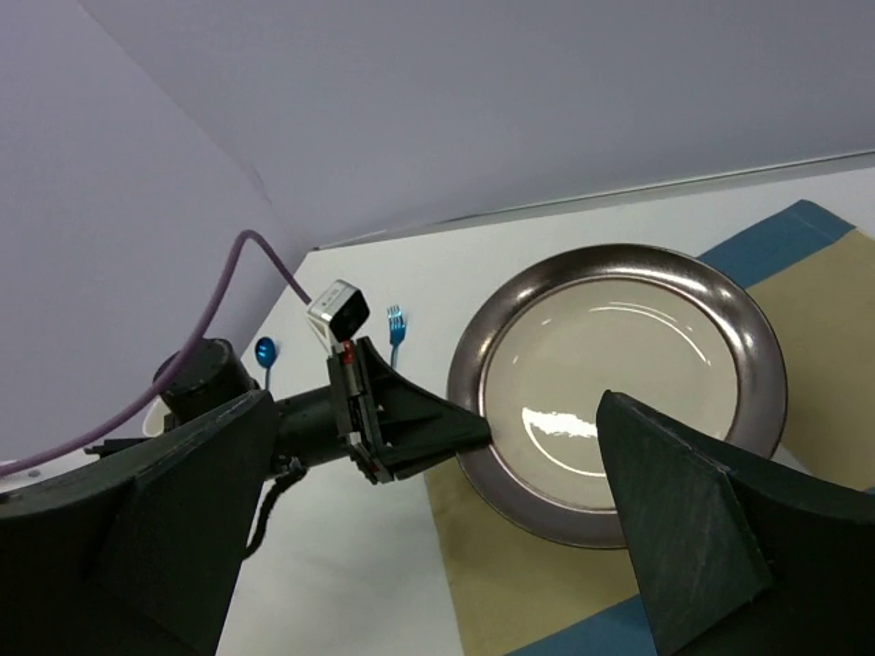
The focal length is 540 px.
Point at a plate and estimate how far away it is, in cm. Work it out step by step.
Pixel: (643, 321)
Endpoints: (466, 474), (751, 300)
Apparent size = √((751 − 466)² + (474 − 300)²) = 334 px
Physical size ≈ 22.2 cm
Distance = focal length × physical size / apparent size = 540 × 22.2 / 334 = 35.9 cm
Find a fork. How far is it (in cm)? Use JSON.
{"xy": [397, 317], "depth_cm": 73.9}
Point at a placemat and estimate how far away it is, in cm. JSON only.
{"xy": [533, 595], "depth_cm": 42.5}
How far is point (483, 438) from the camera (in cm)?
38.7
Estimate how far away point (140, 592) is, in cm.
8.3
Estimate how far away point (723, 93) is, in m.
0.551
